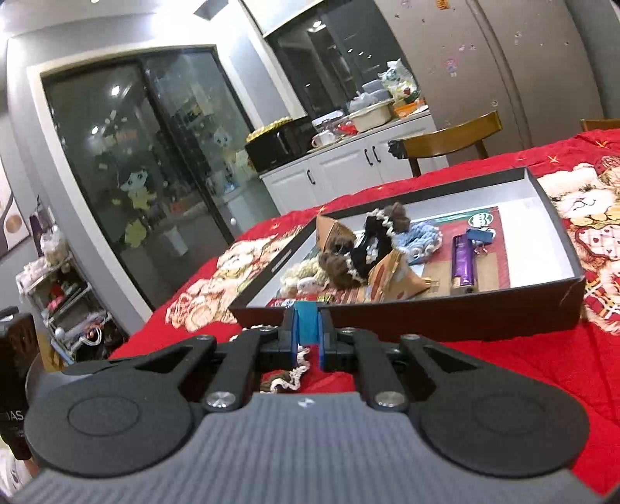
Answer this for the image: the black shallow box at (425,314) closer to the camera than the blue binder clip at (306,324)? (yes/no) no
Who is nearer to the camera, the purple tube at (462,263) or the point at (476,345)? Should be the point at (476,345).
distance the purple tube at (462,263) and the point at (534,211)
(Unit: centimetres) The distance is about 12.4 cm.
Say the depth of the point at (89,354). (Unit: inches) Its depth is about 45.3 in.
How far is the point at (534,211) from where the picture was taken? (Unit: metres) That's 0.237 m.
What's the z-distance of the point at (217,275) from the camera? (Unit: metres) Approximately 0.553 m.
